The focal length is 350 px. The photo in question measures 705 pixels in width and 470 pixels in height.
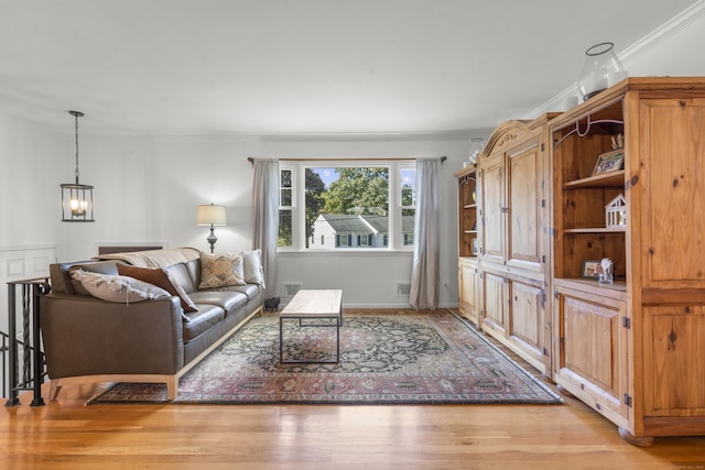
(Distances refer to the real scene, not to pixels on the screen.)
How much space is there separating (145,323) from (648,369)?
2.89 metres

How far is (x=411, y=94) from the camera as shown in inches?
141

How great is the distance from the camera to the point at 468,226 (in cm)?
461

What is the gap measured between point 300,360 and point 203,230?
116 inches

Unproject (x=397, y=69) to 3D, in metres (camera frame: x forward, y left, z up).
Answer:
(3.05, -0.38, 1.43)

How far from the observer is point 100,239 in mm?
5070

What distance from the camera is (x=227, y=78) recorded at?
3.22 metres

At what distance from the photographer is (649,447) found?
1798 mm

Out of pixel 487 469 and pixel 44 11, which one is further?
pixel 44 11

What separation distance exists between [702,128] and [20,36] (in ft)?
14.1

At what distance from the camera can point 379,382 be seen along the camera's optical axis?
8.38 feet

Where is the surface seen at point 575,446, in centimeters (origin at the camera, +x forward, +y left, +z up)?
(183, -115, -109)

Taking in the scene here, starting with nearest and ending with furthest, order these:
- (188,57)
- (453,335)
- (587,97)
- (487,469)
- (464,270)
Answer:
(487,469) → (587,97) → (188,57) → (453,335) → (464,270)

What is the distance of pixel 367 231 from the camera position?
5.19 meters

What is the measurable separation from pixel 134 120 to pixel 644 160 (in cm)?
504

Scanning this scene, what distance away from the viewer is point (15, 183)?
435 centimetres

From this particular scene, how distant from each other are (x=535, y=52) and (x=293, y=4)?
190 cm

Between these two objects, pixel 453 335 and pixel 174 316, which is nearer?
pixel 174 316

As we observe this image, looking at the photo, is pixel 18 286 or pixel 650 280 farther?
pixel 18 286

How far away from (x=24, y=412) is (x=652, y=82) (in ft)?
13.2

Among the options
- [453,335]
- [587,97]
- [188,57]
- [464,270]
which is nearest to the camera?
[587,97]

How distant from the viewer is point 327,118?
4.31m

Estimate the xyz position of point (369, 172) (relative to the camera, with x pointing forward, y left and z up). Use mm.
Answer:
(5172, -250, 918)
